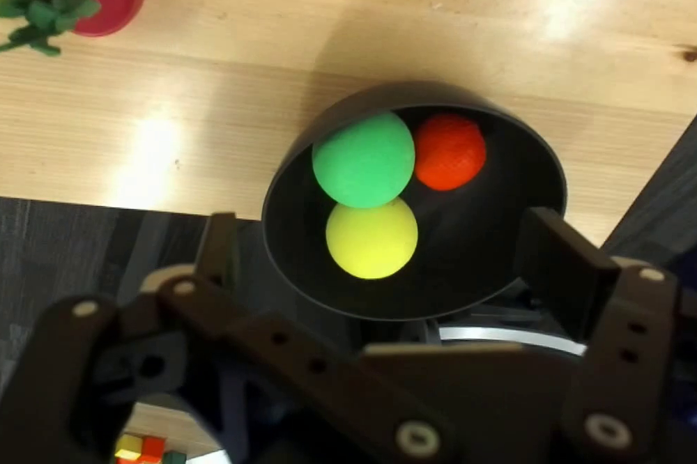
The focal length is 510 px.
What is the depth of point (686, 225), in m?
1.530
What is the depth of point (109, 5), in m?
0.229
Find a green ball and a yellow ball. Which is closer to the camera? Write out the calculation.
Green ball: at (365, 159), depth ~ 26.4 cm
Yellow ball: at (371, 240), depth ~ 30.8 cm
Comparison: 26.4 < 30.8
Closer to the camera: green ball
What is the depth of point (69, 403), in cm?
7.9
